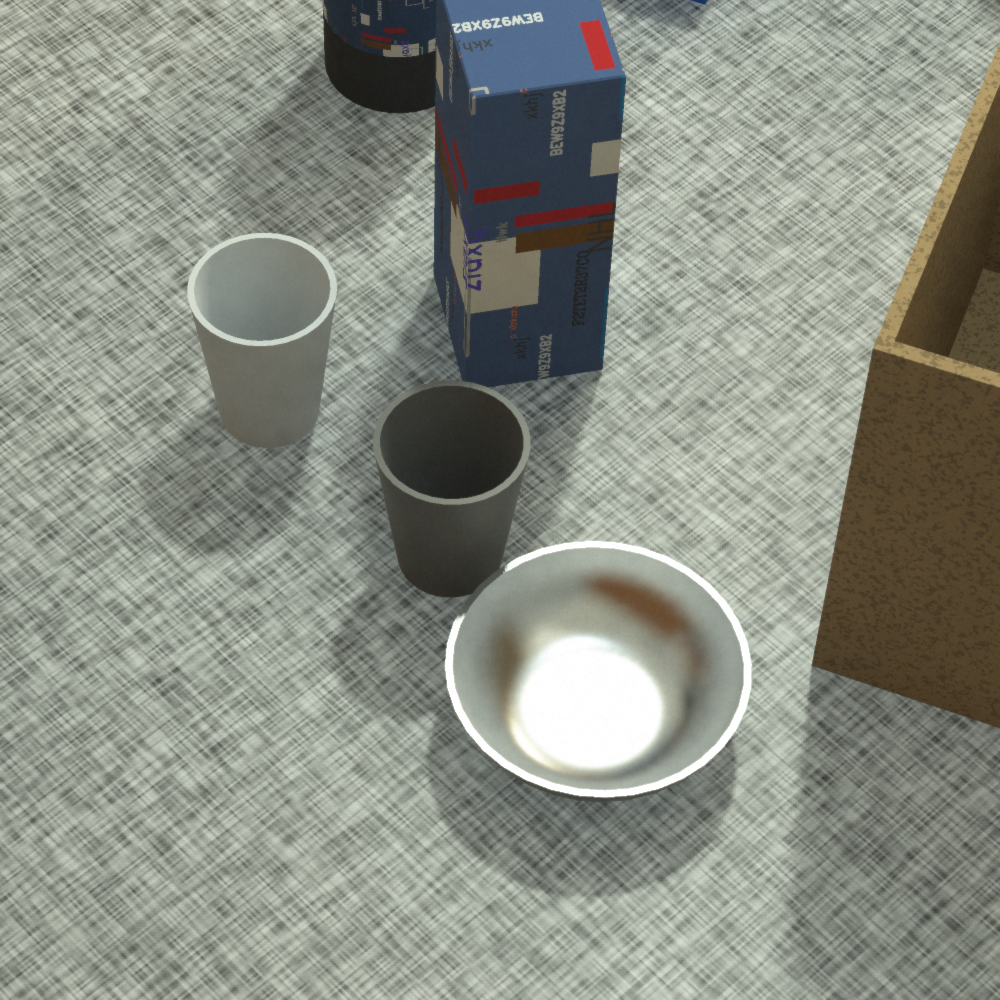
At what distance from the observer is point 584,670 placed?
131.5cm

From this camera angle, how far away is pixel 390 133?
1.513 m

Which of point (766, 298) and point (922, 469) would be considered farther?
point (766, 298)

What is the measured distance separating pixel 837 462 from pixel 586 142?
208mm

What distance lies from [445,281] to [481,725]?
24.5cm

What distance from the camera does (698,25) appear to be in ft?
5.135

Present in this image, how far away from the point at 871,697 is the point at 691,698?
0.081 meters

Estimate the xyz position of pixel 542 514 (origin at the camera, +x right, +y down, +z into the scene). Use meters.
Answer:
(0.020, 0.007, 1.371)

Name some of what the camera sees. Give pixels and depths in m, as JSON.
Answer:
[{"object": "bowl", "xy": [598, 671], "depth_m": 1.315}]

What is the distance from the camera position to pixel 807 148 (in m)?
1.514

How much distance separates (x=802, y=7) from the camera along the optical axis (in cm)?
157.5

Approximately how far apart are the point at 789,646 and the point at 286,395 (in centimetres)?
25.4

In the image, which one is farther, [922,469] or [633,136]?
[633,136]

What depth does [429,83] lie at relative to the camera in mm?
1510

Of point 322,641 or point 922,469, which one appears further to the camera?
point 322,641

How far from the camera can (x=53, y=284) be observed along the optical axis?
1447 millimetres

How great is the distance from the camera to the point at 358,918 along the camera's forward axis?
1.243m

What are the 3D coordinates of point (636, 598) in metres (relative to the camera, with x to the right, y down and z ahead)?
(0.060, 0.044, 1.322)
